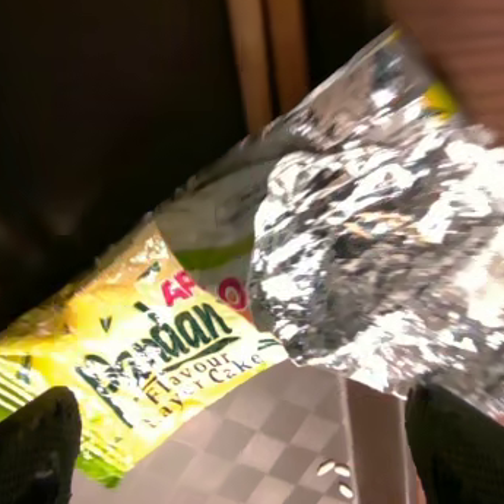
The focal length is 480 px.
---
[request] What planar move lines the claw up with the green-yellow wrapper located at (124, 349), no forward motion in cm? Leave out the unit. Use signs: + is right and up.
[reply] [-2.6, +0.4]
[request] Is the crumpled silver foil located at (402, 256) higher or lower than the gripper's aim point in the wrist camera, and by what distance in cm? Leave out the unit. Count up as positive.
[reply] +2.3
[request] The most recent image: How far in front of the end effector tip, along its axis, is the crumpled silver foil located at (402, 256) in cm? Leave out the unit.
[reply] 2.3
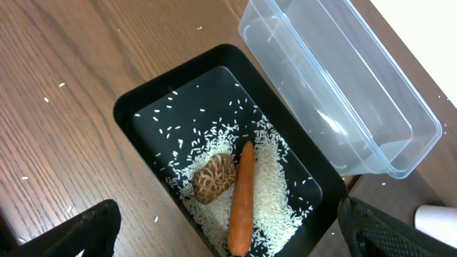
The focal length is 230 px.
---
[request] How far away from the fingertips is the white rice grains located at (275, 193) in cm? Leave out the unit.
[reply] 23.3
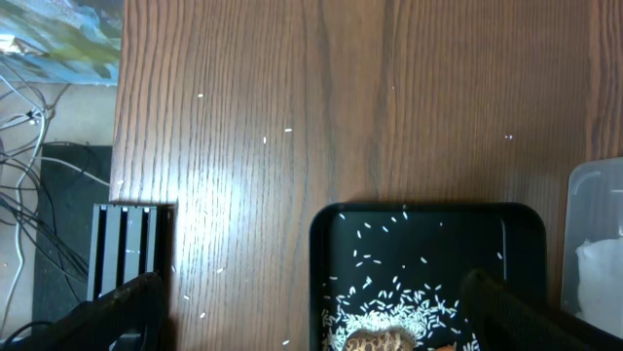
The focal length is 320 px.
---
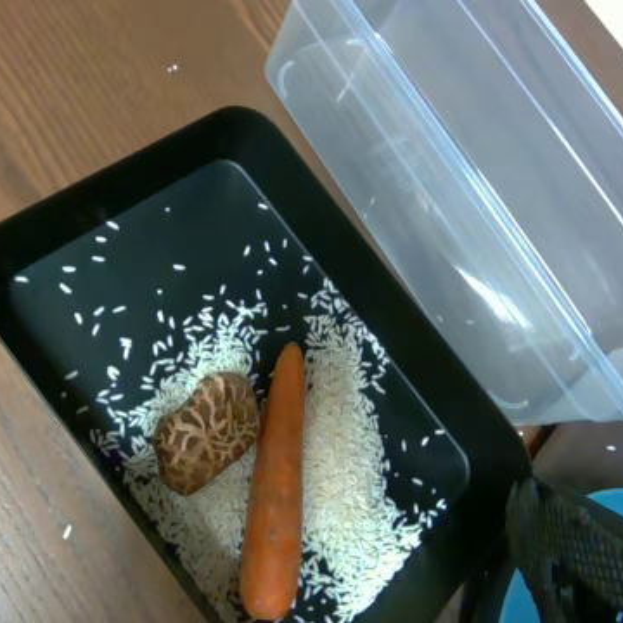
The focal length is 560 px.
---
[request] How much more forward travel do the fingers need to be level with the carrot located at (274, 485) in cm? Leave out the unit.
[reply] 13.9
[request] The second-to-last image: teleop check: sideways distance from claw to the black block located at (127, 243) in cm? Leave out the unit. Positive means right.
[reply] -16.6
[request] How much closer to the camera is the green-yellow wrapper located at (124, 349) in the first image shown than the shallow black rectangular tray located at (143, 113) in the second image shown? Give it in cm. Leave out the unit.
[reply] 18.8
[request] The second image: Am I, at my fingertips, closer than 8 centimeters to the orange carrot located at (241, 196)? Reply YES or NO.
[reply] NO.
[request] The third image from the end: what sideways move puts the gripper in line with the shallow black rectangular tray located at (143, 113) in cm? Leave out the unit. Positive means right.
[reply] -11.0
